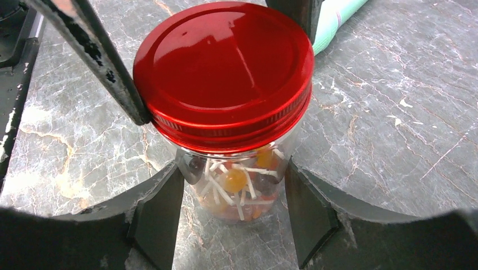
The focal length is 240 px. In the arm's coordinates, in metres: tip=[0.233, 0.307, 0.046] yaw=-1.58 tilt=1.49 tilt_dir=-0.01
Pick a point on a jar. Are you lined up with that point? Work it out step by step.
Jar: at (223, 67)
Going straight down, the gripper lands at: (235, 163)
Gap right in the picture ≈ -0.003 m
Gap up in the picture ≈ -0.007 m (measured in the arm's xy plane; from this camera angle, the point appears above the landing spot)
Picture right, in the arm's axes = (cos(yaw), sin(yaw)) = (cos(-1.58), sin(-1.58)) = (-0.009, -1.000)
Picture up, in the arm's axes = (-sin(yaw), cos(yaw)) = (1.000, -0.009)
Move = gap right * picture right + gap up * picture up = -0.003 * (-0.009, -1.000) + (-0.007) * (1.000, -0.009) = (-0.007, 0.003) m
New position = tip + move = (0.233, 0.307) + (-0.007, 0.003) = (0.226, 0.310) m
Length of the move = sqrt((-0.007)^2 + 0.003^2) = 0.008 m
Lined up (within 0.02 m)? 0.008 < 0.02, so yes
